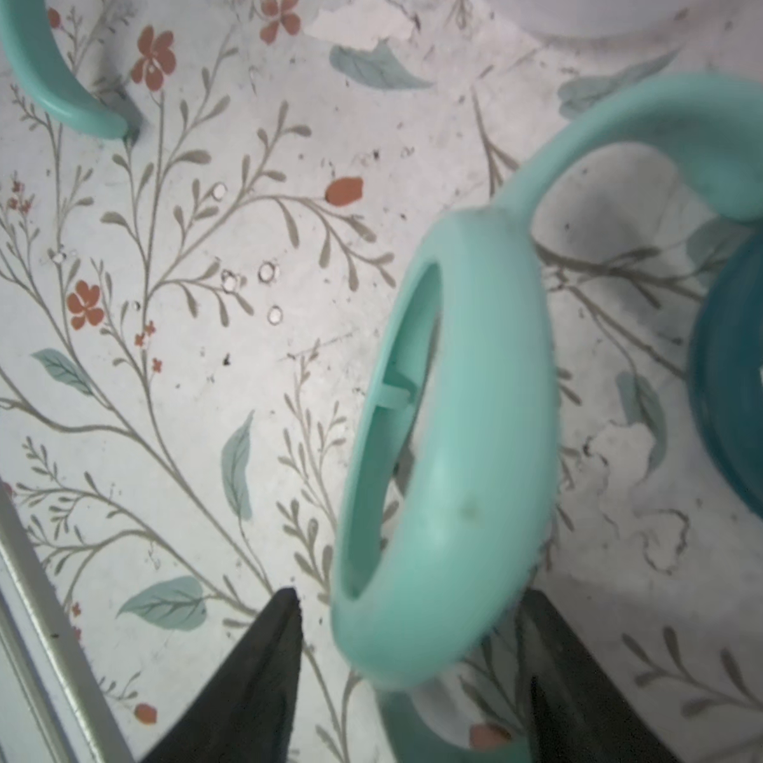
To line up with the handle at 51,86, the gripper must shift left.
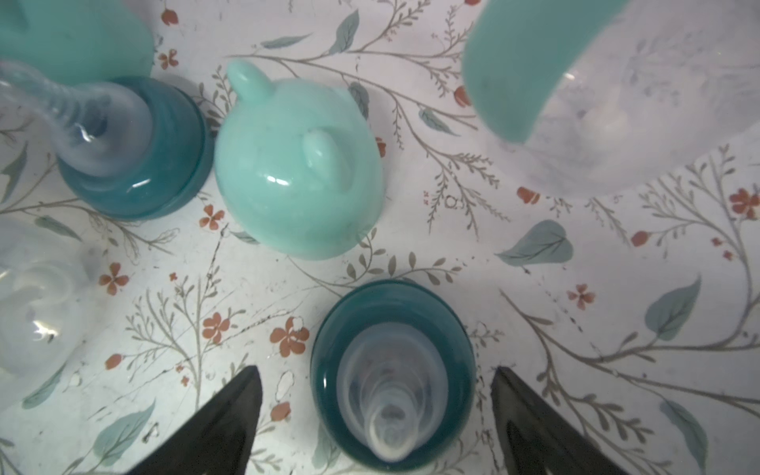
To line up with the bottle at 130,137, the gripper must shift left.
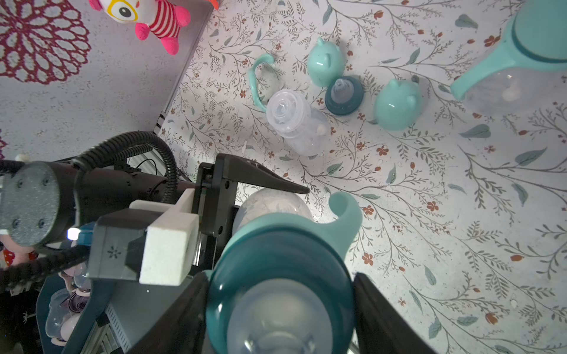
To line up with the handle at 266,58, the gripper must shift left.
